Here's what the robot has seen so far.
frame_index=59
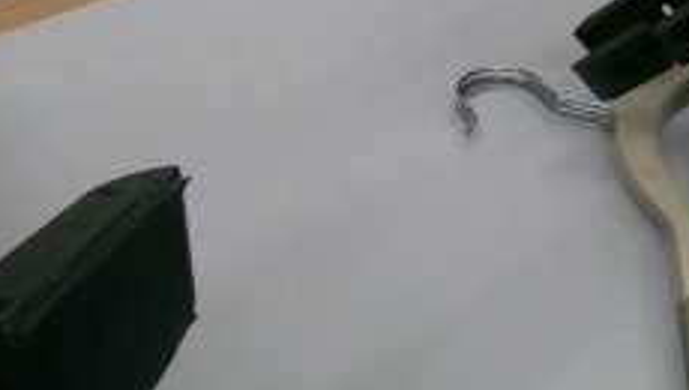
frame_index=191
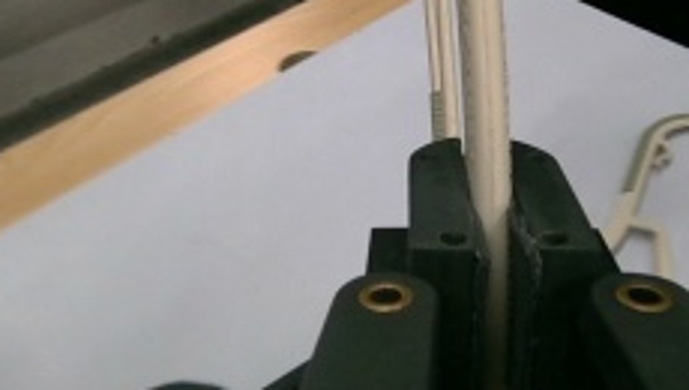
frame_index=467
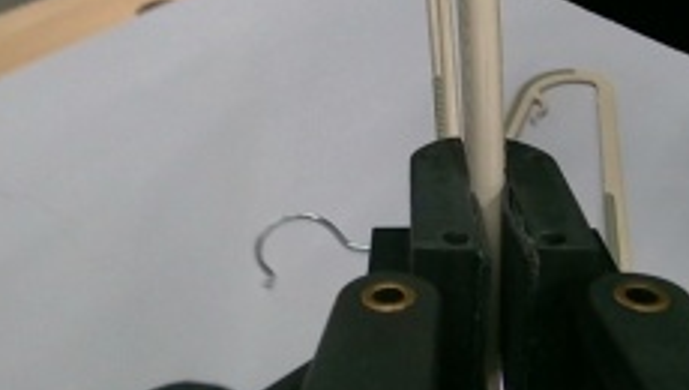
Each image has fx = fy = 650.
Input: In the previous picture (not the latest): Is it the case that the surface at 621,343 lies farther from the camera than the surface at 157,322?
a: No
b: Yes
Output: a
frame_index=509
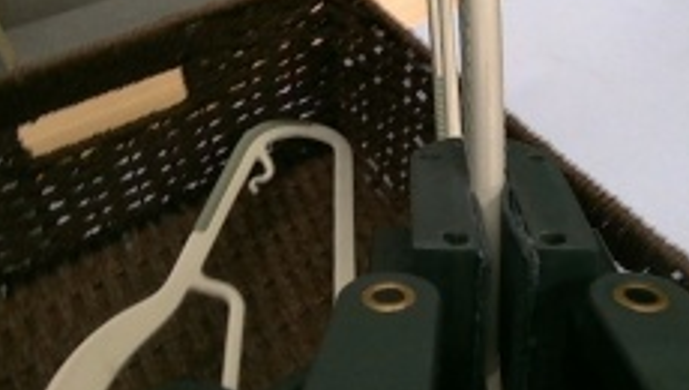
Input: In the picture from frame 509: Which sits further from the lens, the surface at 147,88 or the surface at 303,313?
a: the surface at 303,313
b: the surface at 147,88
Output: b
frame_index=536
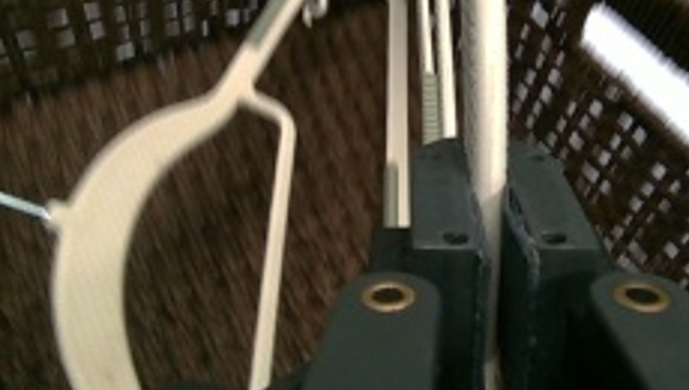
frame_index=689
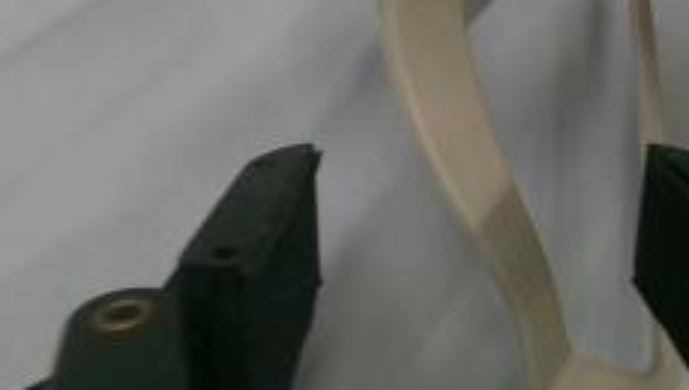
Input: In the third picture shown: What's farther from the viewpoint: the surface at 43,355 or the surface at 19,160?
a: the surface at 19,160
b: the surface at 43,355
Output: a
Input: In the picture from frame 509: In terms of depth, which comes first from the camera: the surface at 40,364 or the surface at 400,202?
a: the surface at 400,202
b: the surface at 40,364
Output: b
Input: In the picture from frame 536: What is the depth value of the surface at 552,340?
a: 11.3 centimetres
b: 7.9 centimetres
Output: b
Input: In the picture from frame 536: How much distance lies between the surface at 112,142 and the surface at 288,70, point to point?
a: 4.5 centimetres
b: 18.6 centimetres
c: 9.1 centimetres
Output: c
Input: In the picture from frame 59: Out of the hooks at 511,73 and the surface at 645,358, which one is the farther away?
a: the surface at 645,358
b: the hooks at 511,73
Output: b
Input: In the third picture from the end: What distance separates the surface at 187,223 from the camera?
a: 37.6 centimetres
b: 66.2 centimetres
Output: a
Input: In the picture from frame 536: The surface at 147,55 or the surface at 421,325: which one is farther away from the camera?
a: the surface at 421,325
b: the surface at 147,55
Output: b
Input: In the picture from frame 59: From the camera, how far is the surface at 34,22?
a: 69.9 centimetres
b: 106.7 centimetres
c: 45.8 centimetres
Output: c
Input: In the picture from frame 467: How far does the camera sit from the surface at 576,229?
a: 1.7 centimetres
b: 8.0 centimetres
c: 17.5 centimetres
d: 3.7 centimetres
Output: b
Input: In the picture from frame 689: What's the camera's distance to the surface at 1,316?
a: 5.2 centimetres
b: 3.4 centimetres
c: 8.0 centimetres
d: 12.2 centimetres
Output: d
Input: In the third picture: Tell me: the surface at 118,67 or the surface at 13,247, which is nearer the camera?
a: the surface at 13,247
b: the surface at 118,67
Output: a
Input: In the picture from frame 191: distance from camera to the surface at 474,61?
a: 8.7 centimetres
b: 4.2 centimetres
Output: a
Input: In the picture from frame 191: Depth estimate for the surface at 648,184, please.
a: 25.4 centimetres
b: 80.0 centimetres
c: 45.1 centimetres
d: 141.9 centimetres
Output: c
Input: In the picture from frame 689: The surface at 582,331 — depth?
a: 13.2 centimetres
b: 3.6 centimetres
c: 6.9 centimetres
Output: a
